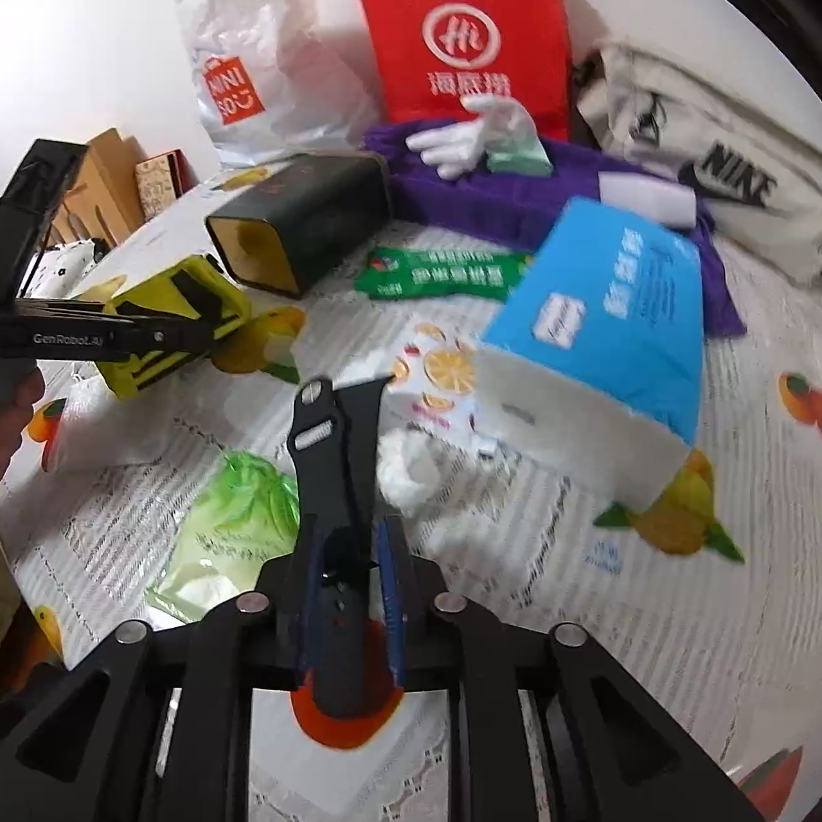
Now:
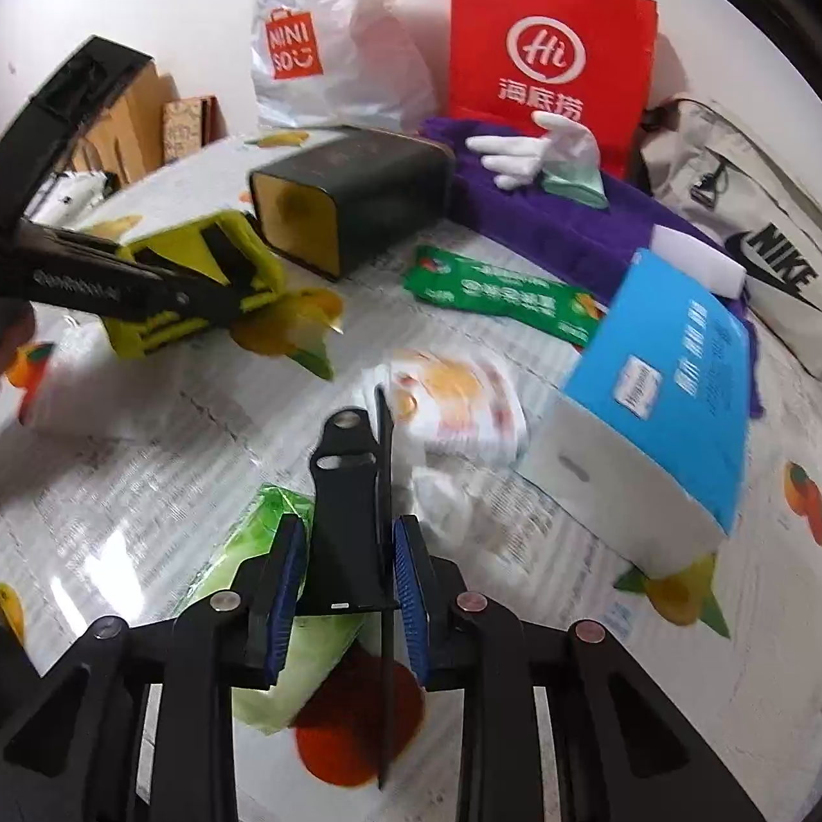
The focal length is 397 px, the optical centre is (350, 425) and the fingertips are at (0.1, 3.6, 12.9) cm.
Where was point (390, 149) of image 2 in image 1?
[325, 169]
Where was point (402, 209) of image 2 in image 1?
[342, 222]
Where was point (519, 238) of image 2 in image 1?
[459, 219]
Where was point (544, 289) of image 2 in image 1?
[490, 260]
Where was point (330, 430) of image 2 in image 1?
[299, 409]
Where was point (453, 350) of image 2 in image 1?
[407, 335]
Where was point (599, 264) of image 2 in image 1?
[538, 223]
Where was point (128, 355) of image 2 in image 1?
[126, 394]
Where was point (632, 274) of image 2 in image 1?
[561, 222]
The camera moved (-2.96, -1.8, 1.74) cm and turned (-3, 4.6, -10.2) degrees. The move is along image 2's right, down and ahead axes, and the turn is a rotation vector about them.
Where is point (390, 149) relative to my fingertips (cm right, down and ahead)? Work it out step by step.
In image 1: (325, 169)
Lens distortion: too large to triangulate
Depth ≈ 21.1 cm
Right of the camera ≈ 2.6 cm
Down from the camera ≈ -17.9 cm
From the fingertips = (right, down, depth) - fingertips = (2.6, -17.9, 21.1) - (0.1, 3.6, 12.9) = (2.5, -21.5, 8.2) cm
Between the fingers? no
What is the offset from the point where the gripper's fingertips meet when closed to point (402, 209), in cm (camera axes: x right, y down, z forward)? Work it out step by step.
In image 1: (342, 222)
Lens distortion: significant, but it mostly cancels in the depth
Corrected for the turn = (342, 222) rotated by (3, -4.6, 10.2) degrees = (349, 194)
Disparity in x = 349 - 402 = -53 px
Pixels from centre = 349 - 350 = -1 px
Depth = (focal length · move right - pixels from centre · move ahead) / disparity = (397 · (-2.96) - (-1) · 1.74) / (-53) = (-1175.12 - (-1.74)) / (-53) = -1173.38 / (-53) = 22.1 cm
Right of the camera ≈ 3.3 cm
Down from the camera ≈ -13.6 cm
From the fingertips = (right, down, depth) - fingertips = (3.3, -13.6, 22.1) - (0.1, 3.6, 12.9) = (3.2, -17.2, 9.2) cm
Between the fingers? no
